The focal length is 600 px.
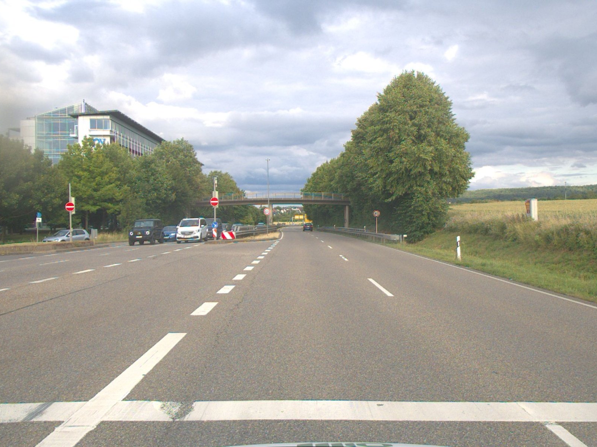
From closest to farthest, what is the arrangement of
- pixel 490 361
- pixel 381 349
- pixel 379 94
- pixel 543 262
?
pixel 490 361 < pixel 381 349 < pixel 543 262 < pixel 379 94

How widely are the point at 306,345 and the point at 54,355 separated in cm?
294

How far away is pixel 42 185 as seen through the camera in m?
57.7

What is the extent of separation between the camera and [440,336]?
26.8ft

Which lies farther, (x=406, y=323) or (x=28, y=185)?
(x=28, y=185)

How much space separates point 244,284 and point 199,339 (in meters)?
7.04

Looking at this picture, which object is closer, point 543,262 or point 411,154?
point 543,262

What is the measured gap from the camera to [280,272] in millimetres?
18426

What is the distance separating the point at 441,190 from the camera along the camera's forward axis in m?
46.9

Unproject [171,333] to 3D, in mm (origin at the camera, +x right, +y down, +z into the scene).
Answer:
(-1740, 1435, 8281)

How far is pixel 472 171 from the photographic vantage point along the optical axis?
47.6m

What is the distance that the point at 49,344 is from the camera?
25.1ft

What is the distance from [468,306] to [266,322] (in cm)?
400

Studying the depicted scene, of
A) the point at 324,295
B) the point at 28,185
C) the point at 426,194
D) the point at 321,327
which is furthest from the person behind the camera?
the point at 28,185

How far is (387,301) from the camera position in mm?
11753

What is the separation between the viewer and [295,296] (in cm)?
1256

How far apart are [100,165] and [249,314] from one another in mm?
72498

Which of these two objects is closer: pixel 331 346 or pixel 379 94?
pixel 331 346

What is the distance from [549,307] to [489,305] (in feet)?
3.51

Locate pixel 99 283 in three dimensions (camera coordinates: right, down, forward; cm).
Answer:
(-501, 143, 1528)

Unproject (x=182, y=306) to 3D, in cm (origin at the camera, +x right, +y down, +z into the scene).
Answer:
(-214, 145, 1113)

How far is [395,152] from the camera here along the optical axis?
46313 mm

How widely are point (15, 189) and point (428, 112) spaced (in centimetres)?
3868
